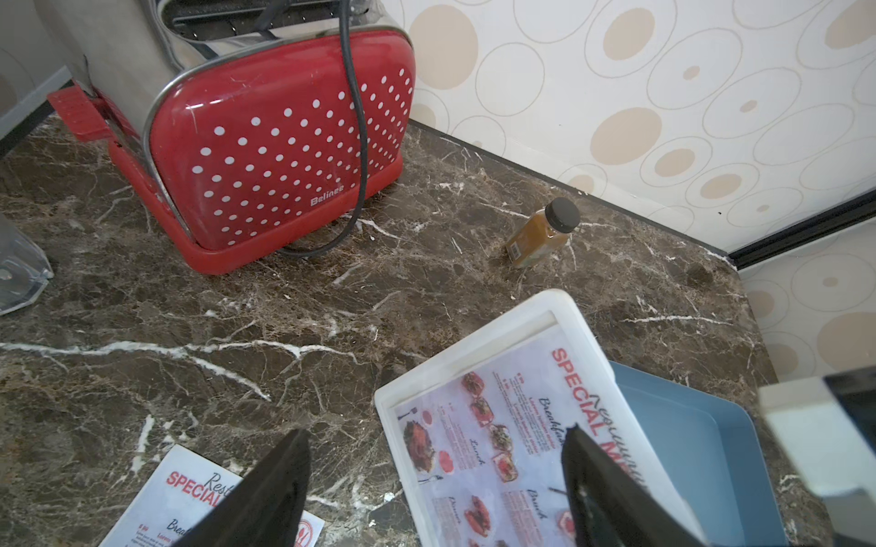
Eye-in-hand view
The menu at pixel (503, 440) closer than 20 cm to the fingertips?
Yes
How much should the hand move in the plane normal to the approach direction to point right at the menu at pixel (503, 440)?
Right by 4.6 cm, then down by 9.6 cm
